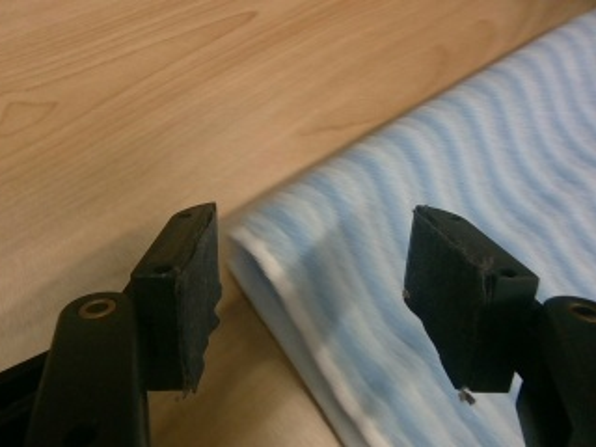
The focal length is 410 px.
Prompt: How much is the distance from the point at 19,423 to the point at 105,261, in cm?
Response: It's about 6.6 cm.

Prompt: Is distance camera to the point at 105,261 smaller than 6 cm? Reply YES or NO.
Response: NO

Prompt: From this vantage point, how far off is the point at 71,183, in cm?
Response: I'd estimate 12.6 cm.

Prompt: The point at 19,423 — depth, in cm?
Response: 5.9 cm, roughly.

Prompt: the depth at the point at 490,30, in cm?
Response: About 22.3 cm.

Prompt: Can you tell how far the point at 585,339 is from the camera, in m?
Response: Somewhere near 0.064 m.

